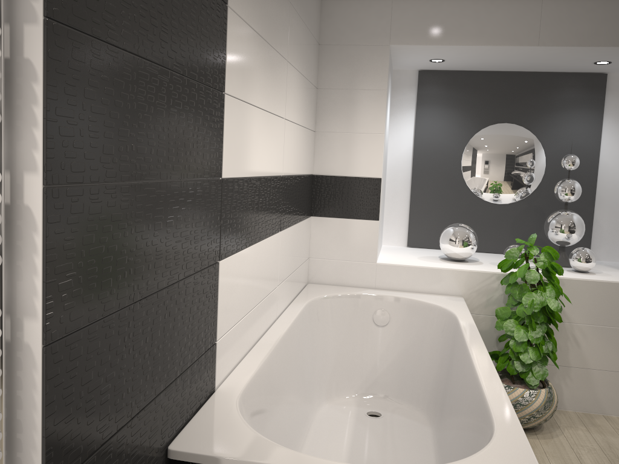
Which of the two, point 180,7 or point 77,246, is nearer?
point 77,246

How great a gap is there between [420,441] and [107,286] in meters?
2.25

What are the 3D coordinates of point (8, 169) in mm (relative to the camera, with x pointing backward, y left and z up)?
(-919, 517, 77)

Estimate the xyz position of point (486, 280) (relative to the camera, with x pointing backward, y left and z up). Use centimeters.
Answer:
(-340, -112, -42)

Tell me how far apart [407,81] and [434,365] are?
2207 millimetres

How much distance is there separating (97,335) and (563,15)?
3.21 metres

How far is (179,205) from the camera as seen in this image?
4.79 feet

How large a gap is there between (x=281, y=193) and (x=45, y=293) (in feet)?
5.89

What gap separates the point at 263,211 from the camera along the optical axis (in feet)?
7.67

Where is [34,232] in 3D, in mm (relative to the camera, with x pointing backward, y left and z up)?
(-919, 471, -31)

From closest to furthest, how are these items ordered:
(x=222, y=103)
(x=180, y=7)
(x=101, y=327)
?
(x=101, y=327)
(x=180, y=7)
(x=222, y=103)

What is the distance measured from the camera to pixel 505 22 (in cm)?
326

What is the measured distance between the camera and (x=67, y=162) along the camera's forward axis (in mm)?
964

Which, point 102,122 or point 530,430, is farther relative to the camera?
point 530,430

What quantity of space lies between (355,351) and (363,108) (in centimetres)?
155

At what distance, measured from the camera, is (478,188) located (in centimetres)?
413

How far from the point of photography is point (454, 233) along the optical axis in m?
3.64

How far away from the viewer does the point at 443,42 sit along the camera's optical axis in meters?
3.33

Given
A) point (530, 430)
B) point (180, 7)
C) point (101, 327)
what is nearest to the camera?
point (101, 327)

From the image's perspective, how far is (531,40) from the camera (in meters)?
3.24

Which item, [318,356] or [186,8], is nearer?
[186,8]

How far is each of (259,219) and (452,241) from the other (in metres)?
1.81

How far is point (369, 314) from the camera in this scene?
3382 mm
